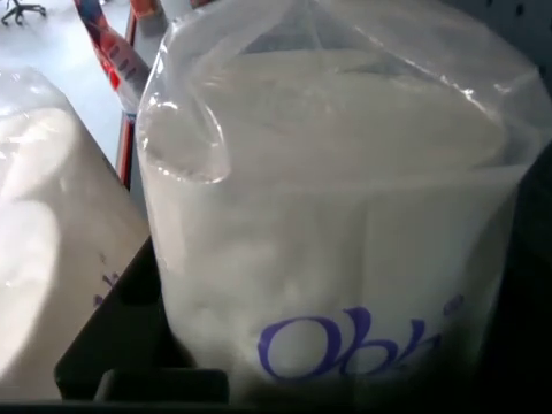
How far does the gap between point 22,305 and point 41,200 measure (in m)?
0.050

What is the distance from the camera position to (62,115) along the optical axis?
17.0 cm

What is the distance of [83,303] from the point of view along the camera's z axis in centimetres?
12.7

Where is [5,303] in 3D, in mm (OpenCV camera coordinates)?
(-80, 28, 110)

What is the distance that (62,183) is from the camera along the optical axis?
0.500 feet

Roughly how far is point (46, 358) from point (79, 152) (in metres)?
0.091

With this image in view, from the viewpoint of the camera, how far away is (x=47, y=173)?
151mm

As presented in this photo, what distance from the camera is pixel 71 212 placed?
147mm

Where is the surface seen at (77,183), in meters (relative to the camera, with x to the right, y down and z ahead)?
(-0.083, -0.010, 0.158)

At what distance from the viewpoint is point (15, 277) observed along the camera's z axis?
11.7cm

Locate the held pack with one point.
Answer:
(346, 207)

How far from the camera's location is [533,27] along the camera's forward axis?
0.682 feet

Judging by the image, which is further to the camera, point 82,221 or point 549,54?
point 549,54

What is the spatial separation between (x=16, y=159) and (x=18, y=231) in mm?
46

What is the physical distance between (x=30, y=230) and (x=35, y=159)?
42 millimetres

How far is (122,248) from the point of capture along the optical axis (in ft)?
0.546
